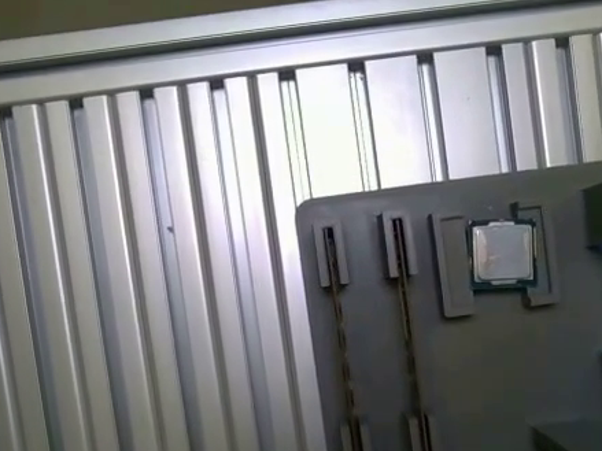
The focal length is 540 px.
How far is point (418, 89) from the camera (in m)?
0.304
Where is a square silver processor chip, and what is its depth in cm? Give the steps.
Pixel: (502, 254)
Edges: (501, 221), (503, 284)
Apparent size = √((503 - 501)² + (284 - 221)²) = 63 px
Physical size ≈ 3.4 cm
Depth = focal length · physical size / apparent size = 540 · 3.4 / 63 = 29.1 cm
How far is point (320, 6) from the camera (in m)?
0.301
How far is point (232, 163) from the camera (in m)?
0.304
